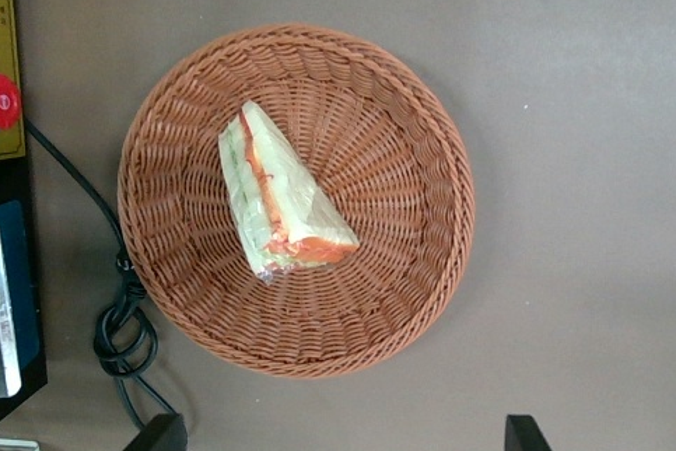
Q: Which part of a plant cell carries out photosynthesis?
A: The chloroplast
Q: What lateral correction lines the TCP up with the basket near x=400, y=174? Give it in cm. Format: JSON Count left as positive.
A: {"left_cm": -2.3}
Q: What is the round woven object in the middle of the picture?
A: A wicker basket
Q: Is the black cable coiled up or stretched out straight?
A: Part of the black cable is bundled into loops.
Q: With a tolerance of 5 cm, is the gripper pointed at the sandwich near x=280, y=198? Format: JSON
A: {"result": false}
Q: Which way in the onboard image, up or down, gets the tool pointing at the basket near x=400, y=174? Format: JSON
A: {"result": "up"}
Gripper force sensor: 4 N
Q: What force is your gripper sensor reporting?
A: My gripper force sensor reads 4 N.
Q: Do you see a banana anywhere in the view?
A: No, there is no banana in view.
Q: How far away along the pointing direction is the basket near x=400, y=174 from the gripper fingertips? Give it in cm. Format: JSON
A: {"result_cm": 32.2}
